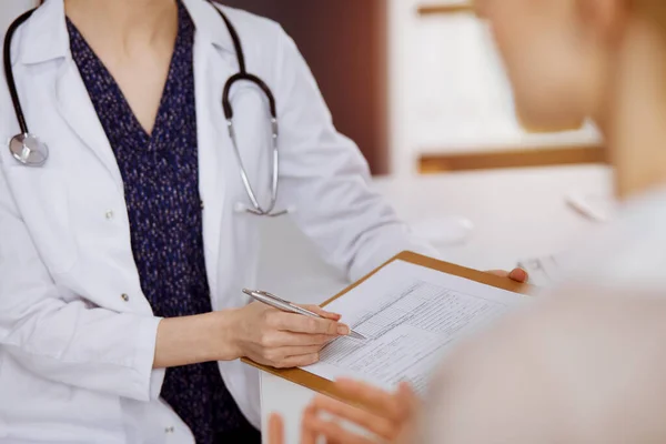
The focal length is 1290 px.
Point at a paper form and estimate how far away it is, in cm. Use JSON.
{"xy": [406, 323], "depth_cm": 145.4}
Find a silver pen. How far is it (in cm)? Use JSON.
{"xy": [289, 306], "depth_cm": 144.0}
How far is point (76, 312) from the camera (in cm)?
158.2
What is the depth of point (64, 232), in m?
1.603
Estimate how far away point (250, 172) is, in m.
1.746
